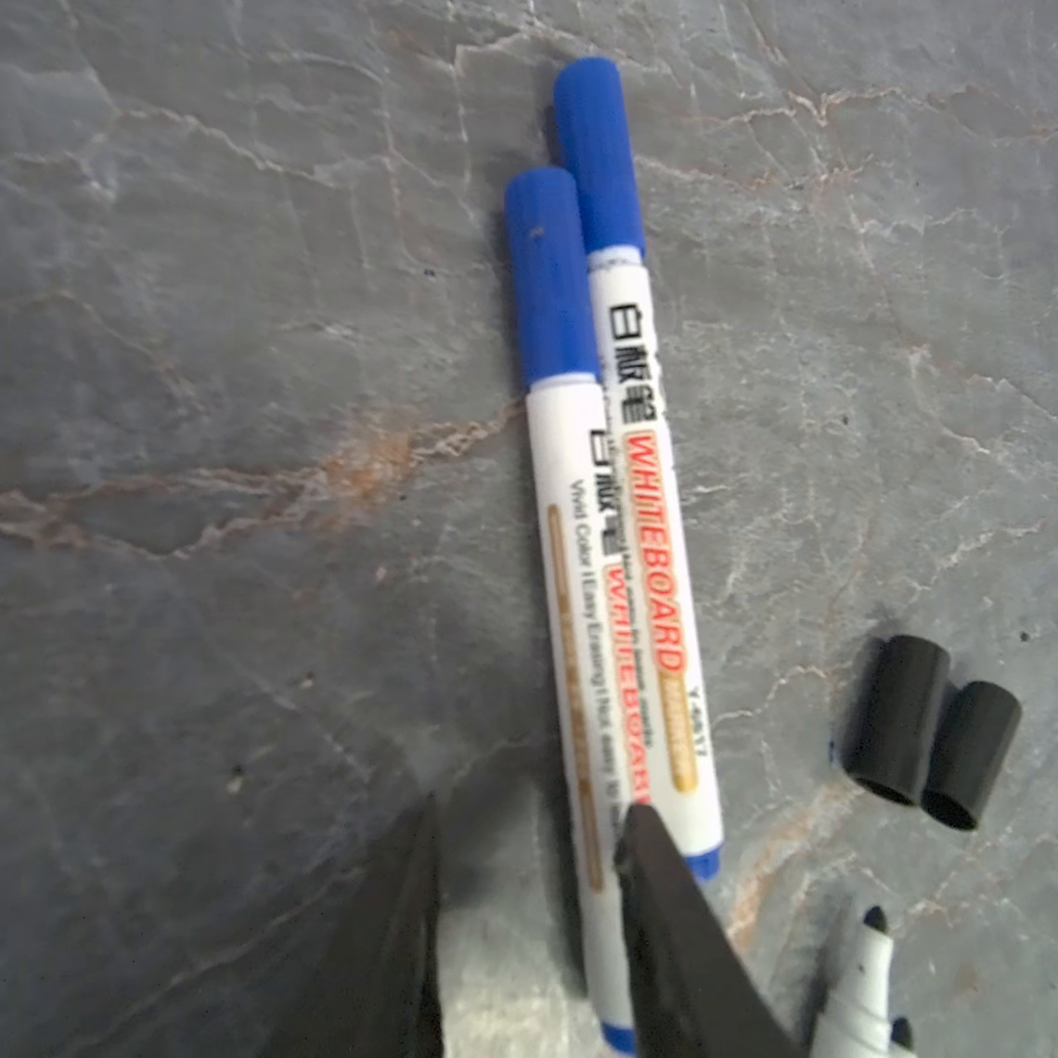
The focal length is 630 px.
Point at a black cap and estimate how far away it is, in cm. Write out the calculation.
Pixel: (980, 719)
Opposite edges: (942, 822), (994, 684)
Size in pixels = sqrt((994 - 942)**2 + (822 - 684)**2) = 147 px
Real size ~ 3.5 cm
Depth = focal length * real size / size in pixels = 630 * 3.5 / 147 = 15.0 cm
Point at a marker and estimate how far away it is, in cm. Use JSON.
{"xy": [590, 93], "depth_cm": 11.9}
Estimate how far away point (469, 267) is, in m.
0.114
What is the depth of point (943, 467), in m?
0.176
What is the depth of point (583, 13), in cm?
13.2
